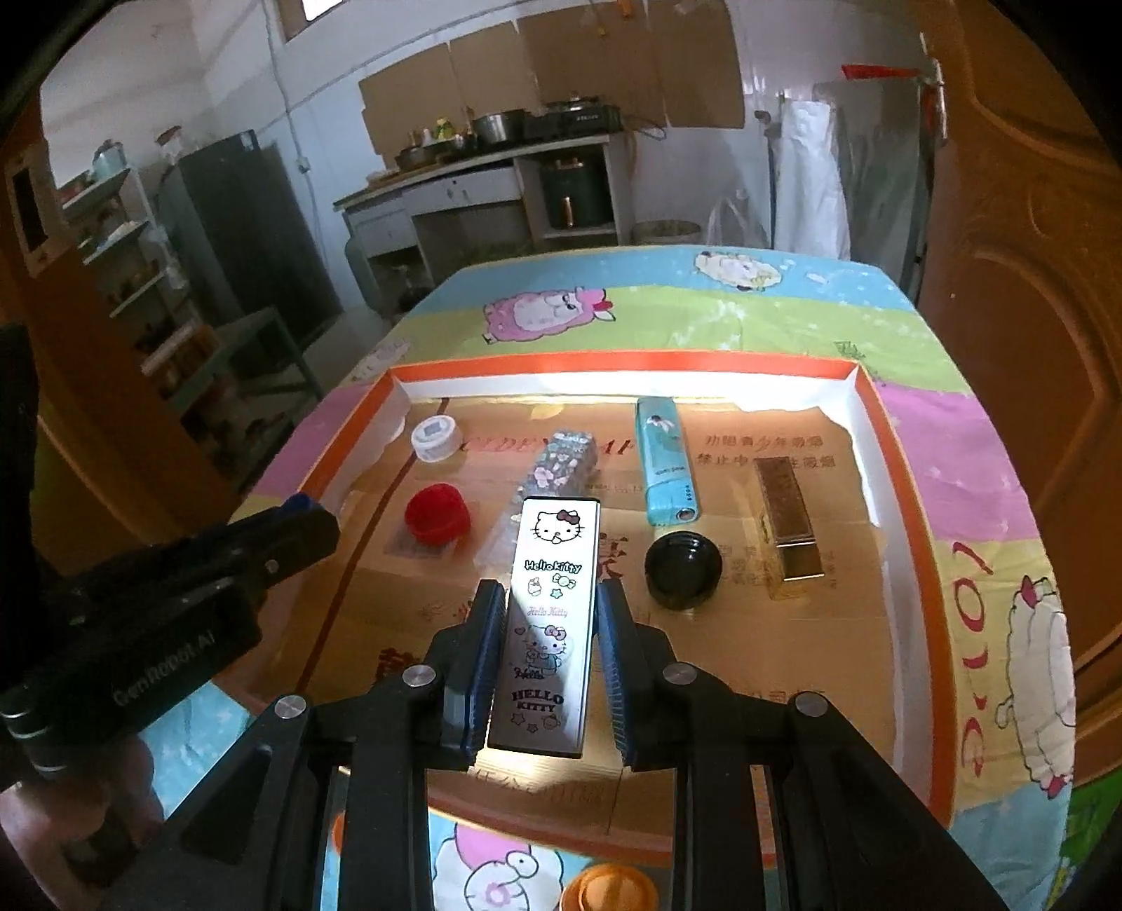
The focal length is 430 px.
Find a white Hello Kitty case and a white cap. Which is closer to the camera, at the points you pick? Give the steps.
White Hello Kitty case: pixel (551, 617), depth ≈ 11.5 cm
White cap: pixel (435, 436), depth ≈ 24.3 cm
Compare the depths: 11.5 < 24.3
Closer: white Hello Kitty case
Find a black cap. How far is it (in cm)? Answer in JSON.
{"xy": [684, 570], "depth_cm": 15.6}
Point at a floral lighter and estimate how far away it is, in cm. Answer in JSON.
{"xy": [558, 463], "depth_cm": 19.3}
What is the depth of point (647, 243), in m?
1.448
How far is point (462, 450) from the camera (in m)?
0.249
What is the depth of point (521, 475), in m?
0.223
